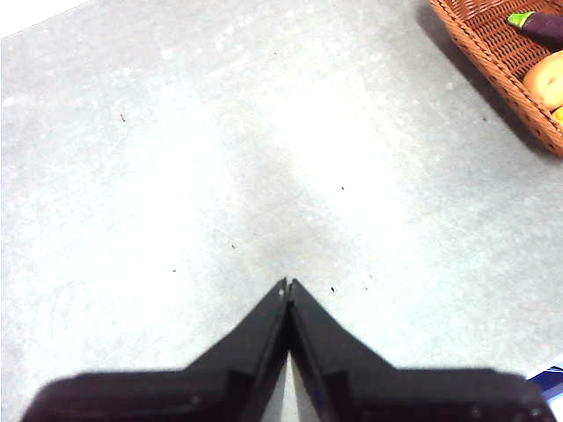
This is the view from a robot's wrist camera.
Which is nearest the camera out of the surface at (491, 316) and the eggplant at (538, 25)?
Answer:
Between the surface at (491, 316) and the eggplant at (538, 25), the one more in the foreground is the surface at (491, 316).
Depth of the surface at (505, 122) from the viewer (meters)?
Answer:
The surface at (505, 122) appears at a camera distance of 0.474 meters.
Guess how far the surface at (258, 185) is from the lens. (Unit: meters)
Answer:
The depth of the surface at (258, 185) is 0.490 meters.
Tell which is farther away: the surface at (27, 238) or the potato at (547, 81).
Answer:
For the surface at (27, 238) versus the potato at (547, 81), the deeper object is the surface at (27, 238).
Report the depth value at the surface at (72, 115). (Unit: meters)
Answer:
The surface at (72, 115) is at a depth of 0.582 meters.
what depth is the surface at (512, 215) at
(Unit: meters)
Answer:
The camera sees the surface at (512, 215) at a depth of 0.431 meters.
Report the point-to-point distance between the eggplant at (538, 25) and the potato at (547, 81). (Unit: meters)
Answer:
As the crow flies, the eggplant at (538, 25) to the potato at (547, 81) is 0.110 meters.
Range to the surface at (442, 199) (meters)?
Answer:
The depth of the surface at (442, 199) is 0.449 meters.
